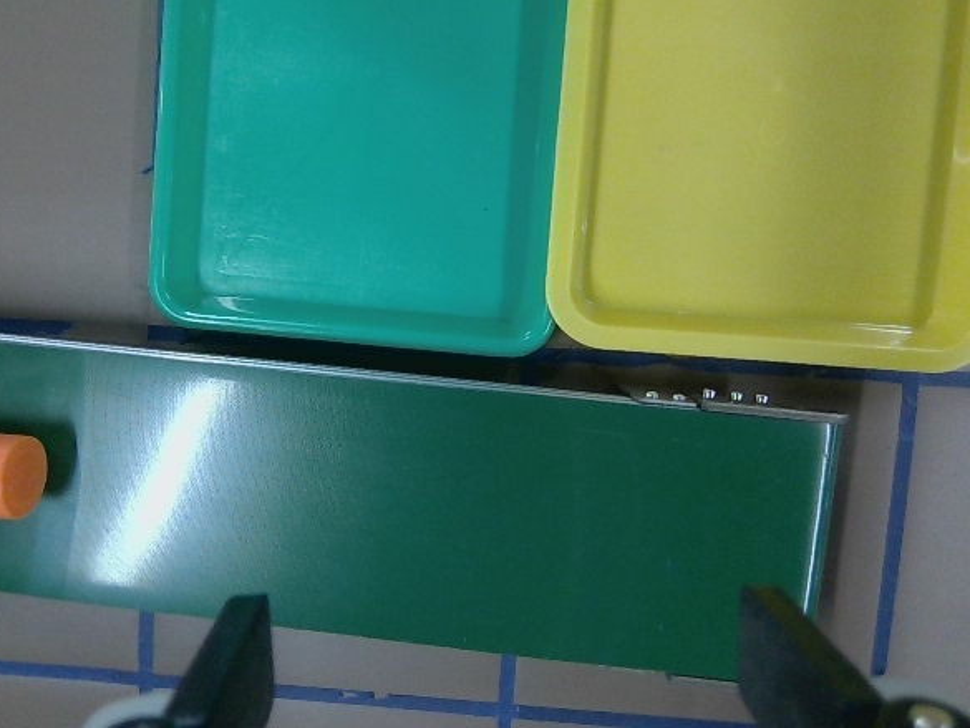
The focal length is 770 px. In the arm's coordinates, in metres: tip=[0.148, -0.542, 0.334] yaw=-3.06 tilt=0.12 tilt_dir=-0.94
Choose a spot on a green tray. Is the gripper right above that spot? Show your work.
Green tray: at (360, 85)
Going straight down, the gripper lands at: (496, 428)
Error right in the image ≈ -0.079 m
Error up in the image ≈ 0.208 m
Image right, in the arm's axes = (cos(yaw), sin(yaw)) = (cos(-3.06), sin(-3.06)) = (-0.997, -0.082)
Image up, in the arm's axes = (-sin(yaw), cos(yaw)) = (0.082, -0.997)
Move = error right · image right + error up · image up = -0.079 · (-0.997, -0.082) + 0.208 · (0.082, -0.997) = (0.096, -0.201) m
New position = tip + move = (0.148, -0.542) + (0.096, -0.201) = (0.244, -0.743) m
Length of the move = √(0.096² + (-0.201)²) = 0.223 m
Lined up (within 0.02 m)? 0.223 ≥ 0.02, so no
